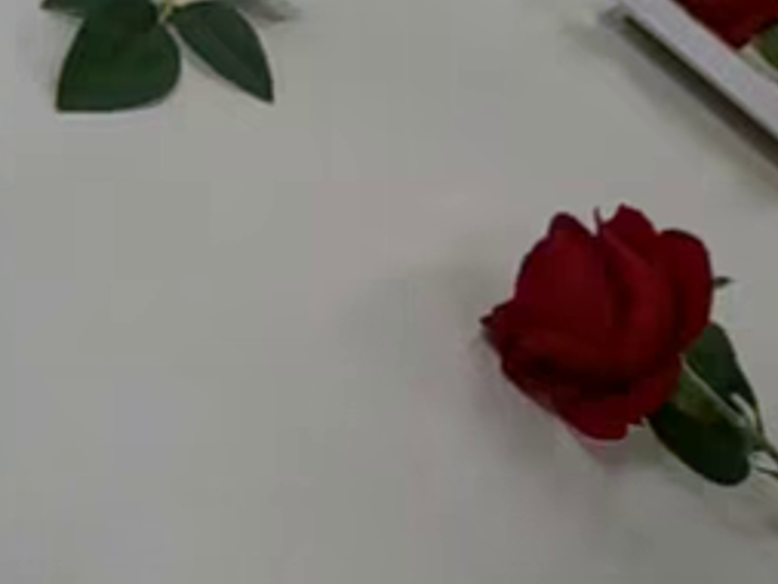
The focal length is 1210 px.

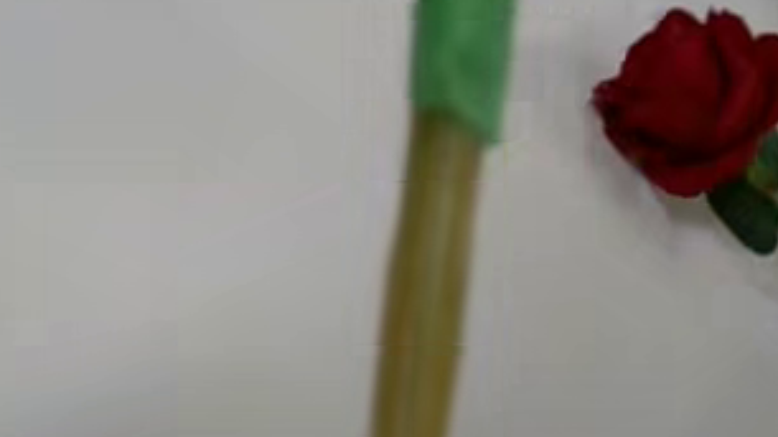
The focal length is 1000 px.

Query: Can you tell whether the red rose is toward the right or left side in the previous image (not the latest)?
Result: right
